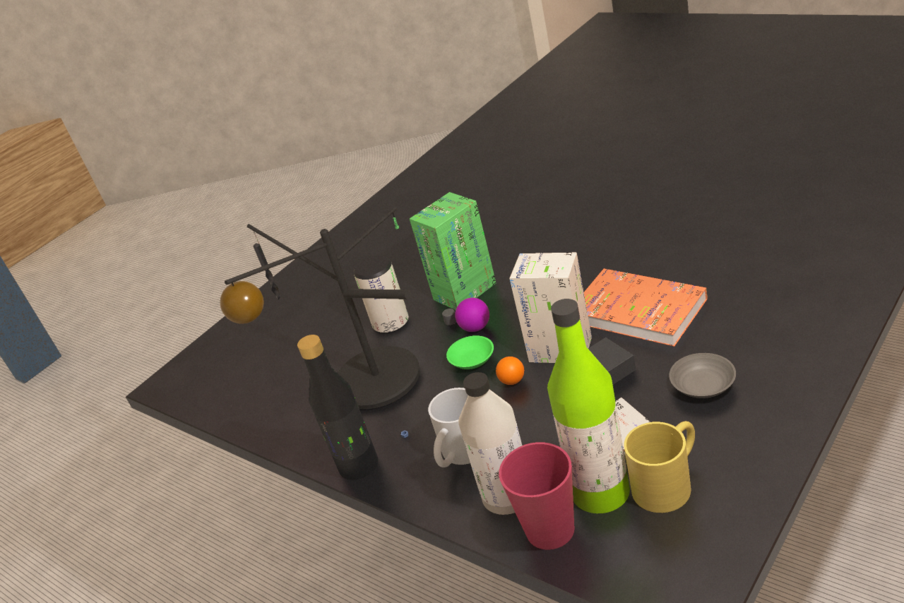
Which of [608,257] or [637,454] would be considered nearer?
[637,454]

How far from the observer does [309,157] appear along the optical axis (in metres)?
3.96

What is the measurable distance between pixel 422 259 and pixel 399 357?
0.19m

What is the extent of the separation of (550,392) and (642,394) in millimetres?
285

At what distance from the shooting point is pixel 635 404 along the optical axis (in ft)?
4.22

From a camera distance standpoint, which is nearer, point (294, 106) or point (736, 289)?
point (736, 289)

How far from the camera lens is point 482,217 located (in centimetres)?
180.7

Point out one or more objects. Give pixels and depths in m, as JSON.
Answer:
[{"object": "can", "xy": [381, 309], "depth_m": 1.529}]

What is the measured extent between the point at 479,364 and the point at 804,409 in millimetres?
475

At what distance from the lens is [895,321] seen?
233.6cm

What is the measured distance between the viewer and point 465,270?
154.5cm

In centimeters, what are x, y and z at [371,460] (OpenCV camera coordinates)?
(-11.5, 22.6, 129.1)

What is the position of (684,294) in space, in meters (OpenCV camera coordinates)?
(0.365, -0.011, 1.425)

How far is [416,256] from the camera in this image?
174.3 cm

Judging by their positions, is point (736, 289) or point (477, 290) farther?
point (477, 290)

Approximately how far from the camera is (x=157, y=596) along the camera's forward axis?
215.7 centimetres

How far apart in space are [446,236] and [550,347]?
26.2 cm

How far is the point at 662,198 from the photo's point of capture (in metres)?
1.71
